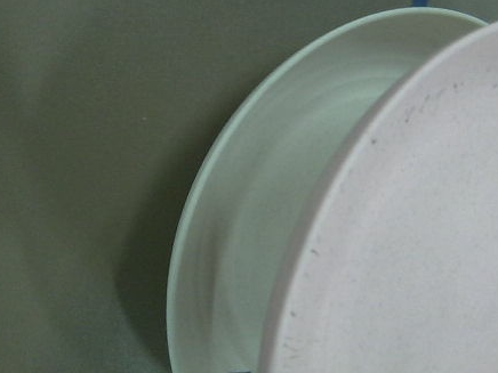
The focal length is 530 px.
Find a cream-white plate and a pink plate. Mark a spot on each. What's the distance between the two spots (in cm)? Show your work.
Cream-white plate: pixel (256, 220), depth: about 21.9 cm
Pink plate: pixel (450, 232), depth: about 19.3 cm
Offset in the image plane: about 6.9 cm
Depth offset = 21.9 - 19.3 = 2.6 cm
Distance = sqrt(offset in the image plane^2 + depth offset^2) = sqrt(6.9^2 + 2.6^2) = 7.4 cm
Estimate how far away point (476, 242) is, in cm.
19.8
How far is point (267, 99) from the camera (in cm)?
20.2
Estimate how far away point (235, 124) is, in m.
0.20
